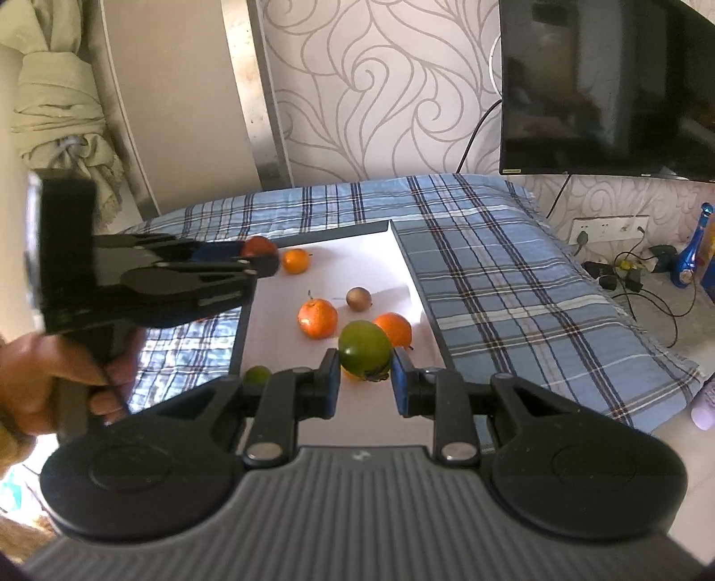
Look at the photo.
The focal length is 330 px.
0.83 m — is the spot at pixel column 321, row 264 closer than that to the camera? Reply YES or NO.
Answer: YES
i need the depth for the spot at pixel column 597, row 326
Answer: 283 mm
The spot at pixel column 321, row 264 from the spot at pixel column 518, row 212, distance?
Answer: 323 mm
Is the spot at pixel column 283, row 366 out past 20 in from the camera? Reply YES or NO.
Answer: NO
